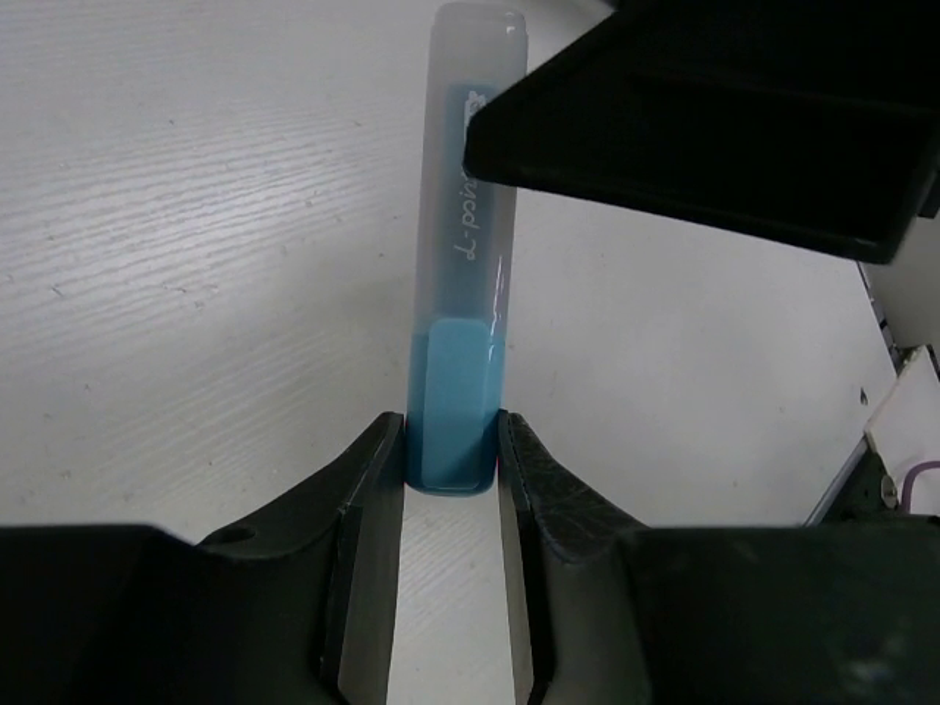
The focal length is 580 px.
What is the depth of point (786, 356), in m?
0.46
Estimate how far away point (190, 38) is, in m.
0.23
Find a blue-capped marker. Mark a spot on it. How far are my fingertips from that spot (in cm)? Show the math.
Where the fingertips would meet: at (451, 423), depth ≈ 14.9 cm
Blue-capped marker: at (478, 40), depth ≈ 13.4 cm
Ahead = object depth − fingertip depth = 13.4 − 14.9 = -1.5 cm
Right of the fingertips ≈ 0.7 cm
Down from the fingertips ≈ -9.1 cm
Straight-line distance = √(ahead² + right² + down²) = √((-1.5)² + 0.7² + (-9.1)²) = 9.2 cm
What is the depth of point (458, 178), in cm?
13.5
